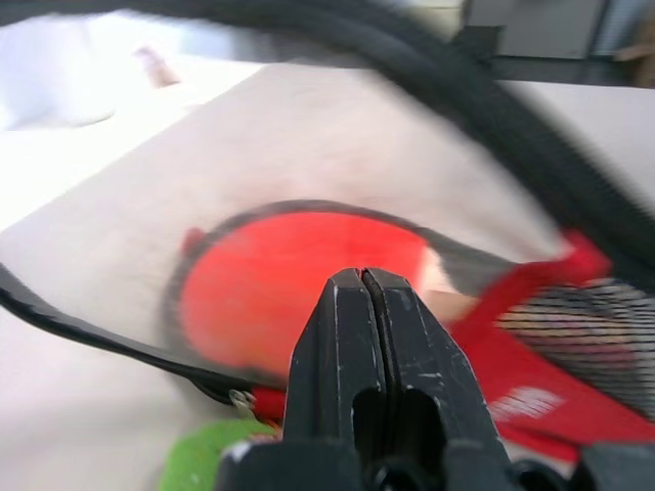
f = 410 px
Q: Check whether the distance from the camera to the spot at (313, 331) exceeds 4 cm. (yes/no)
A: Yes
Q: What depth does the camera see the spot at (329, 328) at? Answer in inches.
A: 3 in
